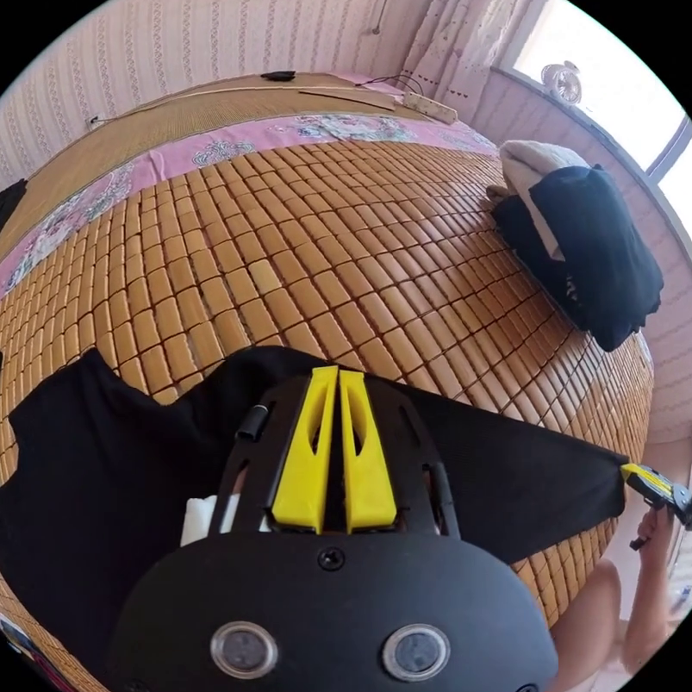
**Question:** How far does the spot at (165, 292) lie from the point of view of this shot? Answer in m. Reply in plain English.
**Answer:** Roughly 0.198m.

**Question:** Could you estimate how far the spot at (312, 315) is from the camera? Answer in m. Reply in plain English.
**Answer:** Close to 0.214m.

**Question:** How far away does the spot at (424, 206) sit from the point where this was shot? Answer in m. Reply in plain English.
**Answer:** Maybe 0.321m.

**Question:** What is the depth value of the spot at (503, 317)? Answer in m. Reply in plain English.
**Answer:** Close to 0.268m.

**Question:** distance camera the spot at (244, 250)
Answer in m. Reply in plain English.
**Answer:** Somewhere near 0.231m.

